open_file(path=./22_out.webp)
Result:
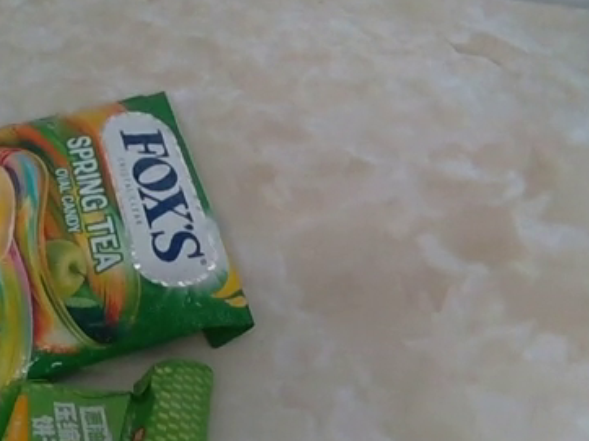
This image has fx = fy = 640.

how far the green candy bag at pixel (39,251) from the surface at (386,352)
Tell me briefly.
approx 14.6 cm
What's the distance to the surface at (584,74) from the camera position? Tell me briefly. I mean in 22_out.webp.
That's 38.8 cm.
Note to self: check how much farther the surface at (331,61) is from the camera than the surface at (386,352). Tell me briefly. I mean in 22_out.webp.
Roughly 11.1 cm farther from the camera.
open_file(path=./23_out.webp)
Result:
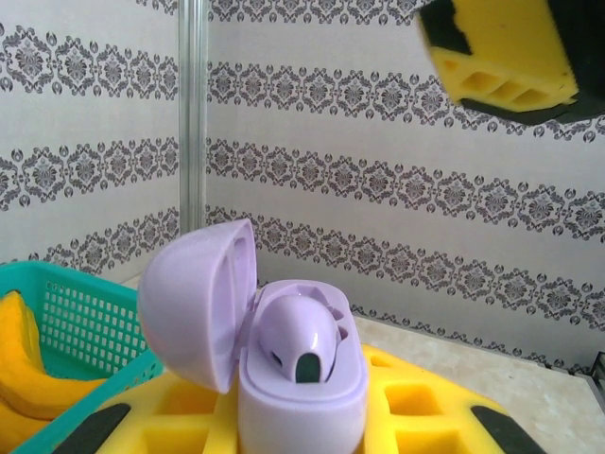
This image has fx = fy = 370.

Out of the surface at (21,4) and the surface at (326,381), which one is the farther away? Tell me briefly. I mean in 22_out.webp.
The surface at (21,4) is further.
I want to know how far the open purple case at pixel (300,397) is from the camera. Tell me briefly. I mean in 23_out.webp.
About 5.2 cm from the camera.
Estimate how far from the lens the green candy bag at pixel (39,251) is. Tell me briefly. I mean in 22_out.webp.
Maybe 24.9 cm.
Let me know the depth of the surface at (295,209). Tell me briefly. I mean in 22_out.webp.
Roughly 30.7 cm from the viewpoint.
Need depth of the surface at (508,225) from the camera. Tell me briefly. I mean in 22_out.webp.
Depth: 31.2 cm.
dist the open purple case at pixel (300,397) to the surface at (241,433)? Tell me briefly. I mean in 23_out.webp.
Roughly 1.3 cm in a straight line.
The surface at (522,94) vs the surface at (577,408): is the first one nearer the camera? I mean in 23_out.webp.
yes
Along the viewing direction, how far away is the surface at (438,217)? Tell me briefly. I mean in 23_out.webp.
I'd estimate 59.2 cm.
